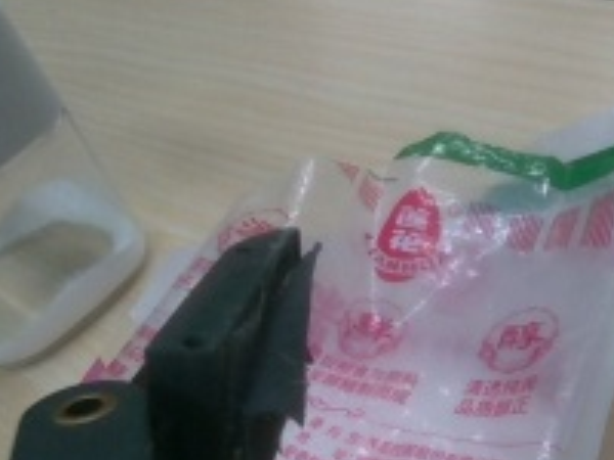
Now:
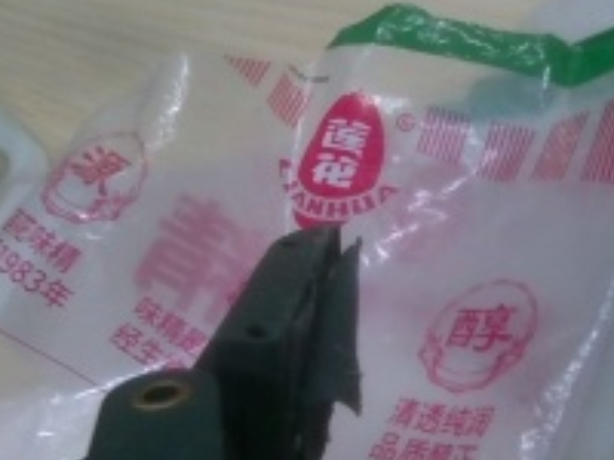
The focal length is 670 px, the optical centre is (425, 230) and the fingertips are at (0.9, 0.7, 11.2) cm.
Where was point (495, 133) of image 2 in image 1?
[517, 219]
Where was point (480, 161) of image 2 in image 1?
[508, 236]
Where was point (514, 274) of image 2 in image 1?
[539, 303]
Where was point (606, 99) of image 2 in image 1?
[591, 198]
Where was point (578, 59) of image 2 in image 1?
[569, 173]
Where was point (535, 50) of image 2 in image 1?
[541, 166]
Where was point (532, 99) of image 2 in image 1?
[540, 198]
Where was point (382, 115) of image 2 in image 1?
[438, 204]
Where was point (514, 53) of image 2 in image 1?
[527, 167]
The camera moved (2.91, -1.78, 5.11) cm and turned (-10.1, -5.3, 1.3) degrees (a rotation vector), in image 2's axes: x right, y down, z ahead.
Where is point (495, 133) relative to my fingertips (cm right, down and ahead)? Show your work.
Same point in image 1: (517, 219)
Lens distortion: small
Without the rotation = (517, 219) rotated by (10.1, 5.3, -1.3) degrees = (582, 95)
Disparity in x = 582 - 495 = 87 px
Pixels from centre = 582 - 425 = 157 px
Depth = (focal length * move right - pixels from centre * move ahead) / disparity = (670 * 2.91 - 157 * 5.11) / 87 = (1949.7 - 802.27) / 87 = 1147.43 / 87 = 13.2 cm
Right of the camera = (x - centre x) * depth / focal length = (495 - 425) * 13.2 / 670 = 1.4 cm
Down from the camera = (y - centre y) * depth / focal length = (133 - 230) * 13.2 / 670 = -1.9 cm
Offset = (right, down, depth) - fingertips = (1.4, -1.9, 13.2) - (0.9, 0.7, 11.2) = (0.5, -2.6, 2.0) cm
If I closed now, would that point be between the fingertips? no
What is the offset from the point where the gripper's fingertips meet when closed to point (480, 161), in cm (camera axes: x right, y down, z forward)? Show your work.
Same point in image 1: (508, 236)
Lens distortion: small
Without the rotation = (508, 236) rotated by (10.1, 5.3, -1.3) degrees = (572, 113)
Disparity in x = 572 - 480 = 92 px
Pixels from centre = 572 - 425 = 147 px
Depth = (focal length * move right - pixels from centre * move ahead) / disparity = (670 * 2.91 - 147 * 5.11) / 92 = (1949.7 - 751.17) / 92 = 1198.53 / 92 = 13.0 cm
Right of the camera = (x - centre x) * depth / focal length = (480 - 425) * 13.0 / 670 = 1.1 cm
Down from the camera = (y - centre y) * depth / focal length = (161 - 230) * 13.0 / 670 = -1.3 cm
Offset = (right, down, depth) - fingertips = (1.1, -1.3, 13.0) - (0.9, 0.7, 11.2) = (0.2, -2.0, 1.8) cm
If I closed now, would that point be between the fingertips? no
